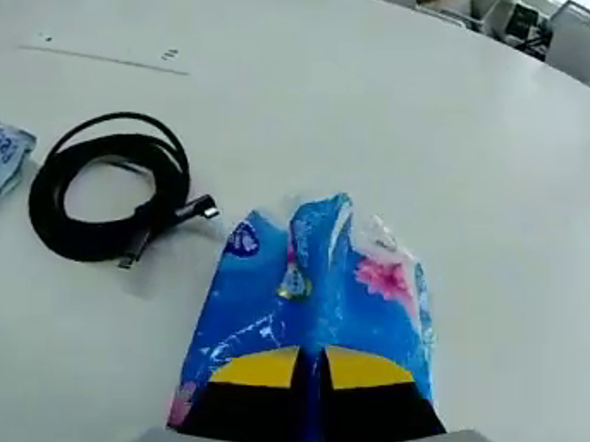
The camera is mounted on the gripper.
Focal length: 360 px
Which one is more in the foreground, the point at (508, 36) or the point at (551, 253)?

The point at (551, 253).

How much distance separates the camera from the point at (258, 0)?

About 22.1 in.

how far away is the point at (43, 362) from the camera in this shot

About 5.4 in.

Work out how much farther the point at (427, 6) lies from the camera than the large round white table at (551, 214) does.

About 59.3 in.

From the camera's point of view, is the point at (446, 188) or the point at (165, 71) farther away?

The point at (165, 71).

